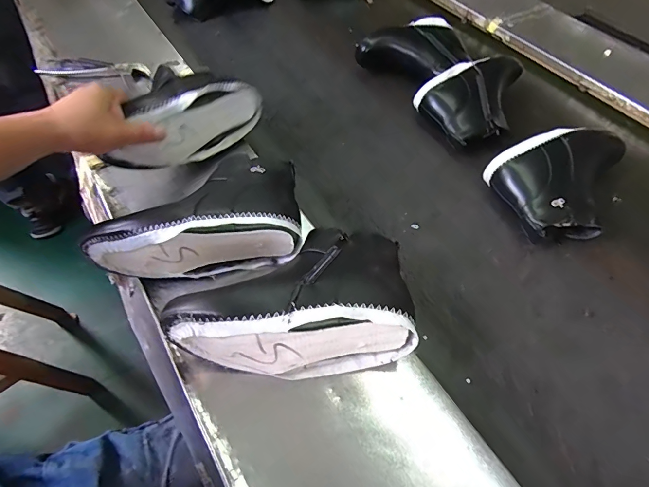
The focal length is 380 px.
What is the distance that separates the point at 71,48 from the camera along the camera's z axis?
0.76 metres

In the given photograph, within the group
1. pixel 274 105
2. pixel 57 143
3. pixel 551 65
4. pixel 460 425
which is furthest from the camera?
pixel 551 65

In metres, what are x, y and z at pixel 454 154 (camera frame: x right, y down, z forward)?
(0.220, -0.150, 0.642)

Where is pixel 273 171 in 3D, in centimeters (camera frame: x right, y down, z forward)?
(-6.6, -9.3, 49.0)

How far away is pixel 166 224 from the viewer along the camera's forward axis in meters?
0.40

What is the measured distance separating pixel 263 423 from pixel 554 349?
0.36 m

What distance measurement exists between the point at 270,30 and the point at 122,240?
634 mm

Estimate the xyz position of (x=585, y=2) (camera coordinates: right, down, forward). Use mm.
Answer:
(1445, -1332, 2101)

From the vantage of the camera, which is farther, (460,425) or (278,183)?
(278,183)

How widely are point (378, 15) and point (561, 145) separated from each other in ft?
2.08

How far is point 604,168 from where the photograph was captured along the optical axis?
1.961 ft

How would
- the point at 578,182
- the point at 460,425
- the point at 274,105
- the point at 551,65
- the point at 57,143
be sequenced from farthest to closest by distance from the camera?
1. the point at 551,65
2. the point at 274,105
3. the point at 578,182
4. the point at 57,143
5. the point at 460,425

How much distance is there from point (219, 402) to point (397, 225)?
337 millimetres

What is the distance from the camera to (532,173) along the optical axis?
552 mm

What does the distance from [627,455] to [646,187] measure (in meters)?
0.45

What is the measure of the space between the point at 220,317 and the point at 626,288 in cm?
54.0

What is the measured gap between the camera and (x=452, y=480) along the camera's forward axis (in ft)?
1.14

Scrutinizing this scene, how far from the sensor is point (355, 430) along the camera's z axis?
0.37 metres

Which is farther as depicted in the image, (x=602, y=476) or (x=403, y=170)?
(x=403, y=170)

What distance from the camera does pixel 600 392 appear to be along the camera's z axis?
437mm

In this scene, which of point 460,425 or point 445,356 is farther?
point 445,356

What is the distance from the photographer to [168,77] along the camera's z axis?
58.1 centimetres

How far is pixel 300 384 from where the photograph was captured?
0.40 m
